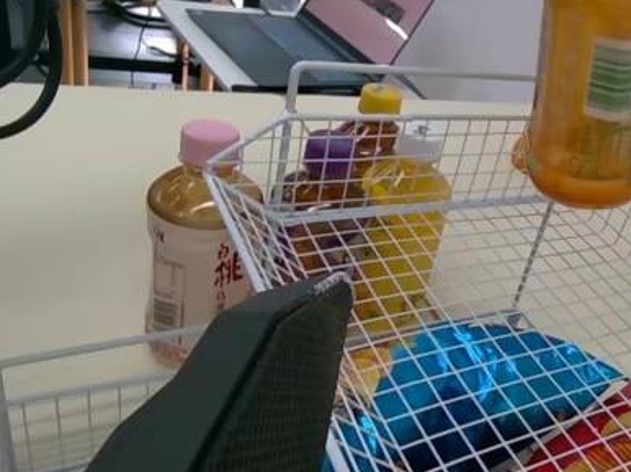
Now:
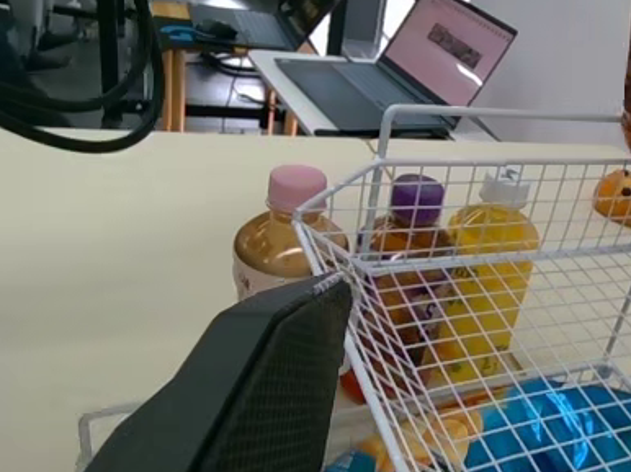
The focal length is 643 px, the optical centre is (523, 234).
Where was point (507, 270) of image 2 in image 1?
[416, 219]
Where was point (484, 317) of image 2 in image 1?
[392, 262]
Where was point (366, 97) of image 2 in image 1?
[286, 52]
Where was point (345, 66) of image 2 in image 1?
[263, 19]
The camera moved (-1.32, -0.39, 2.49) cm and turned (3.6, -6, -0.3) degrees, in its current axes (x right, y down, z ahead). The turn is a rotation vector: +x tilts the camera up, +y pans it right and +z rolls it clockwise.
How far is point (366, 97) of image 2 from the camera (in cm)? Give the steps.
In image 1: (286, 52)
Lens distortion: small
Corrected for the turn = (286, 52) rotated by (-3.6, 6, 0.3) degrees = (364, 99)
Parallax in x = 364 - 366 = -2 px, too small to triangulate
Estimated depth ≈ 116.9 cm
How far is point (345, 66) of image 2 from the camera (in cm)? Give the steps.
In image 1: (263, 19)
Lens distortion: small
Corrected for the turn = (263, 19) rotated by (-3.6, 6, 0.3) degrees = (343, 69)
Parallax in y = 69 - 66 = 3 px, too small to triangulate
Estimated depth ≈ 127.9 cm
